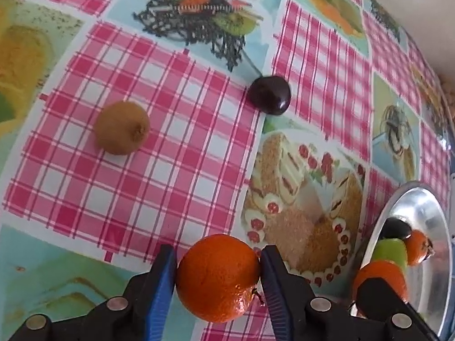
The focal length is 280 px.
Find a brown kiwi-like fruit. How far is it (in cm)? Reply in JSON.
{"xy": [121, 127], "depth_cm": 11.7}
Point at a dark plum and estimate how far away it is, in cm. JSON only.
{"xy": [269, 94], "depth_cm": 16.2}
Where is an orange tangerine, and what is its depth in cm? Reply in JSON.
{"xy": [217, 285], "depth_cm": 10.2}
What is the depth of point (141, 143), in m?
0.125
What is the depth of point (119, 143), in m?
0.120
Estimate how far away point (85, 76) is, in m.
0.131
